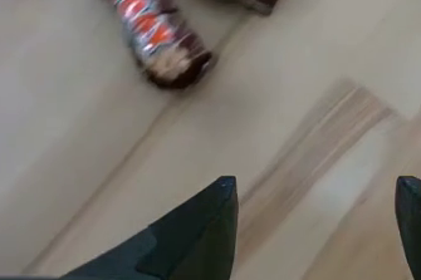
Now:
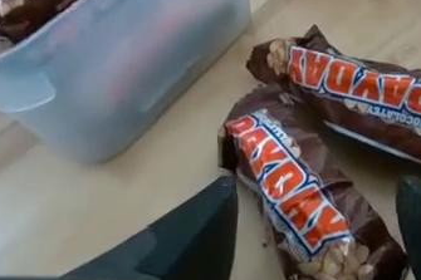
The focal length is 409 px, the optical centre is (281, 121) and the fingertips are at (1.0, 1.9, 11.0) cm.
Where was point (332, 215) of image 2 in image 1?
[165, 29]
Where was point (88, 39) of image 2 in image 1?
out of view
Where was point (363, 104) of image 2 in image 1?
out of view
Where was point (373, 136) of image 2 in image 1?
out of view
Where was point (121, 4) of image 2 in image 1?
out of view
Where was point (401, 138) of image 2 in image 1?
out of view
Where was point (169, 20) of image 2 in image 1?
out of view
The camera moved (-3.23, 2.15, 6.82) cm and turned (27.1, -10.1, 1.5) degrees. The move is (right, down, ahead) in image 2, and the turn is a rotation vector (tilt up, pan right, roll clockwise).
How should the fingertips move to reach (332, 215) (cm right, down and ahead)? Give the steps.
Match in image 1: (165, 29)
Lens distortion: small
Corrected for the turn = (165, 29) rotated by (-27.1, 10.1, -1.5) degrees = (241, 229)
Disparity in x = 241 - 332 = -91 px
Pixels from centre = 241 - 281 = -40 px
Depth = (focal length * move right - pixels from centre * move ahead) / disparity = (409 * (-3.23) - (-40) * 6.82) / (-91) = (-1321.07 - (-272.8)) / (-91) = -1048.27 / (-91) = 11.5 cm
Right of the camera = (x - centre x) * depth / focal length = (332 - 281) * 11.5 / 409 = 1.4 cm
Down from the camera = (y - centre y) * depth / focal length = (215 - 121) * 11.5 / 409 = 2.6 cm
Offset = (right, down, depth) - fingertips = (1.4, 2.6, 11.5) - (1.0, 1.9, 11.0) = (0.4, 0.7, 0.5) cm
Between the fingers? yes
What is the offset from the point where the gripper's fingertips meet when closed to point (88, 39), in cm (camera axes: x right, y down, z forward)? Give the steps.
Match in image 1: out of view, so can't triangulate
Estimated depth: about 12.9 cm
Right of the camera = (x - centre x) * depth / focal length = (88 - 281) * 12.9 / 409 = -6.1 cm
Down from the camera = (y - centre y) * depth / focal length = (39 - 121) * 12.9 / 409 = -2.6 cm
Offset = (right, down, depth) - fingertips = (-6.1, -2.6, 12.9) - (1.0, 1.9, 11.0) = (-7.1, -4.5, 1.9) cm
Between the fingers? no
